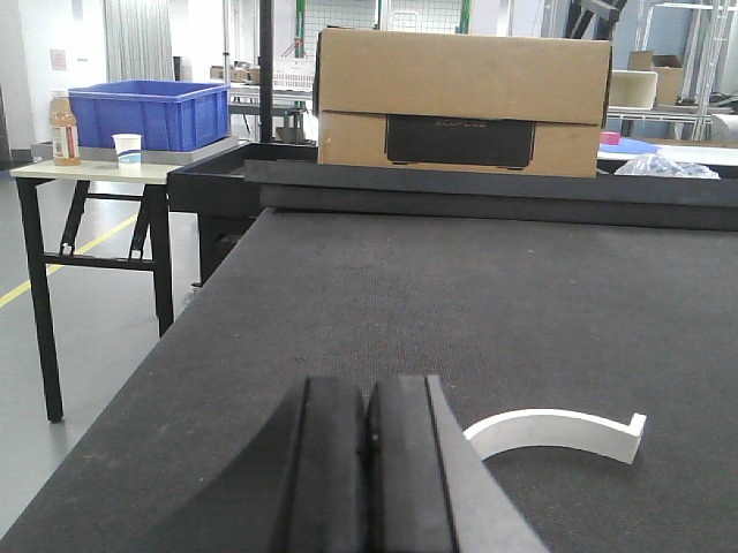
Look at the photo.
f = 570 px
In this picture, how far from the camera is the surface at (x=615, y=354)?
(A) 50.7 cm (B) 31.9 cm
(A)
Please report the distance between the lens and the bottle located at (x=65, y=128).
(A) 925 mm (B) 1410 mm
(B)
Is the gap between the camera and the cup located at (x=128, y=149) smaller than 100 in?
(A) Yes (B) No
(A)
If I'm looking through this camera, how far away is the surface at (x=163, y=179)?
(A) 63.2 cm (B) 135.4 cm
(B)
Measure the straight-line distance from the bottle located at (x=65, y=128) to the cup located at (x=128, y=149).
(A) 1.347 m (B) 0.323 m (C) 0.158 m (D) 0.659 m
(C)
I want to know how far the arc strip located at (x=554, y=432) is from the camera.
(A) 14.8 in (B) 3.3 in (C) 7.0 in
(A)
